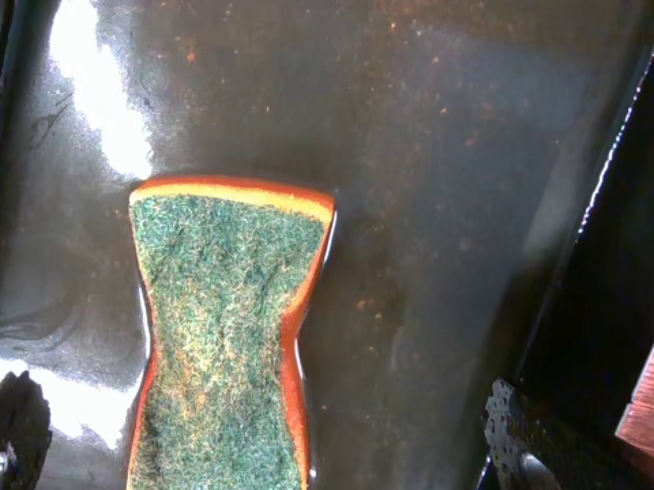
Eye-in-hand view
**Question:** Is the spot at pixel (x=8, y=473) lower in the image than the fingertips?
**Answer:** yes

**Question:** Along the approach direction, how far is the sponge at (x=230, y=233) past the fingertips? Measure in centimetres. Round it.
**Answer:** 4 cm

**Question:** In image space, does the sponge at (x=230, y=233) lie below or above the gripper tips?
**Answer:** above

